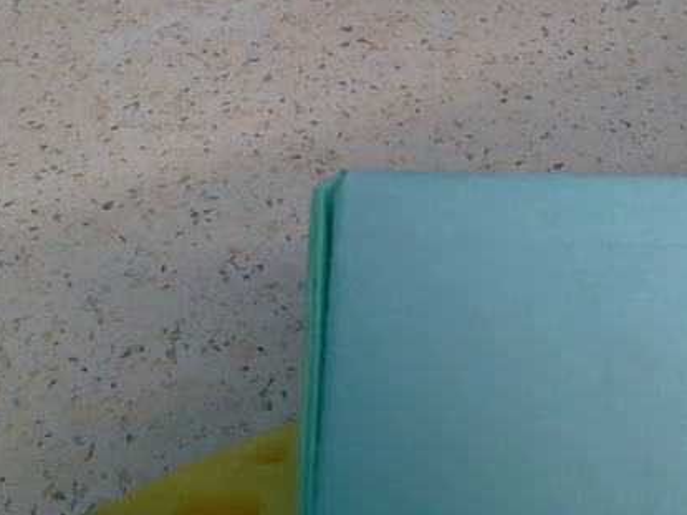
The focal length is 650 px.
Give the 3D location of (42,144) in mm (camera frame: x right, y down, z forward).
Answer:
(-100, -37, 211)

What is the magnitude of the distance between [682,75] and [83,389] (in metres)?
0.212

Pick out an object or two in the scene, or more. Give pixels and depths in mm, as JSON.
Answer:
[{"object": "upright teal wall", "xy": [586, 391], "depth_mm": 55}]

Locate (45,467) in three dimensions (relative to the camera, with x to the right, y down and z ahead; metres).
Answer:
(-0.070, 0.049, 0.151)

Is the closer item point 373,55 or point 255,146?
point 255,146

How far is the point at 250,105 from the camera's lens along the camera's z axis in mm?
218

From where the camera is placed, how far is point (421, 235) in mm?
61

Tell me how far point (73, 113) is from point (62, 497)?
0.426 feet

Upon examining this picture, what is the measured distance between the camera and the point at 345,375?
2.18 inches

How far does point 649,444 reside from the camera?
5.3cm

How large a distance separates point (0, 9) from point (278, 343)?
7.73 inches

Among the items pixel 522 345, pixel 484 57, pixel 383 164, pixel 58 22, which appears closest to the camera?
pixel 522 345

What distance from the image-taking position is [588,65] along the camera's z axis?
222mm

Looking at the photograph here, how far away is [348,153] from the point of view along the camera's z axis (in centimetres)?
20.3

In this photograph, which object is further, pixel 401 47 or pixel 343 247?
pixel 401 47

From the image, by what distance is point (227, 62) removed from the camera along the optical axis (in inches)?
9.07

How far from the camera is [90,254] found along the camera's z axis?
0.607 ft

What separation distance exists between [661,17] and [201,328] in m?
0.201
